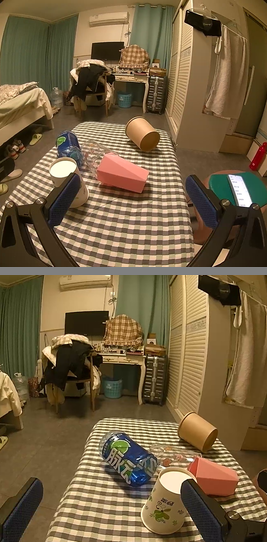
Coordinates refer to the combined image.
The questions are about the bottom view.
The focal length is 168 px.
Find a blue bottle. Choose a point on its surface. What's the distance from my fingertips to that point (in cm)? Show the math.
Where the fingertips would meet: at (111, 475), depth: about 13.1 cm
Blue bottle: at (127, 456), depth: about 27.9 cm
Ahead = object depth - fingertip depth = 27.9 - 13.1 = 14.8 cm
Right of the fingertips: about 2.7 cm
Down from the fingertips: about 0.6 cm
Straight-line distance = sqrt(ahead^2 + right^2 + down^2) = sqrt(14.8^2 + 2.7^2 + 0.6^2) = 15.1 cm
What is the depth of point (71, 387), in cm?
239.8
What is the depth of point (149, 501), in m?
0.218
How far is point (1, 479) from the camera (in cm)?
93.2
